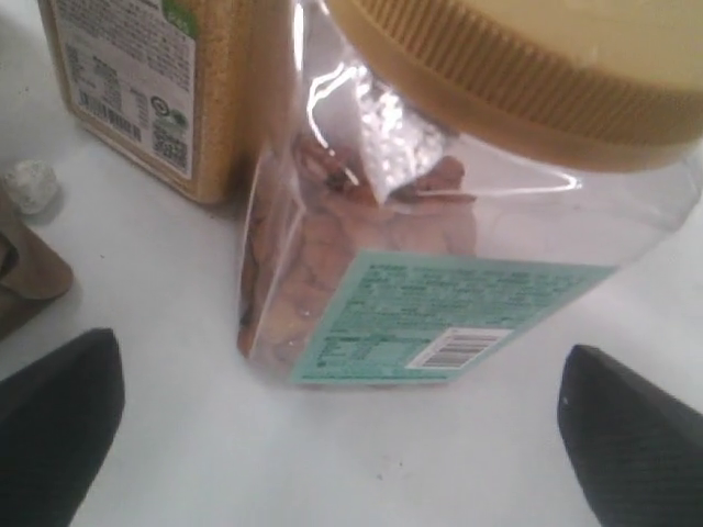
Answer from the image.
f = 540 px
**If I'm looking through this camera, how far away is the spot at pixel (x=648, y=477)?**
The spot at pixel (x=648, y=477) has a depth from the camera of 9.2 cm.

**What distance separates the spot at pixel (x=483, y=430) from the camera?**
The camera sees the spot at pixel (x=483, y=430) at a depth of 21.3 cm.

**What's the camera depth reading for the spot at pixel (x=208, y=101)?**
The spot at pixel (x=208, y=101) appears at a camera distance of 18.1 cm.

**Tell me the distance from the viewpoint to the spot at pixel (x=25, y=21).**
The image puts the spot at pixel (x=25, y=21) at a depth of 26.8 cm.

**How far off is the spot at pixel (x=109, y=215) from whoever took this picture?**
The distance between the lens and the spot at pixel (x=109, y=215) is 22.5 cm.

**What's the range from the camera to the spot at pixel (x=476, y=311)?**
The distance from the camera to the spot at pixel (x=476, y=311) comes out to 14.9 cm.

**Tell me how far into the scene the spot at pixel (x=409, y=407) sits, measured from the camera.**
The scene depth at the spot at pixel (x=409, y=407) is 21.0 cm.

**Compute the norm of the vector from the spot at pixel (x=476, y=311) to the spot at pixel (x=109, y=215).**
The distance of the spot at pixel (x=476, y=311) from the spot at pixel (x=109, y=215) is about 15.7 cm.

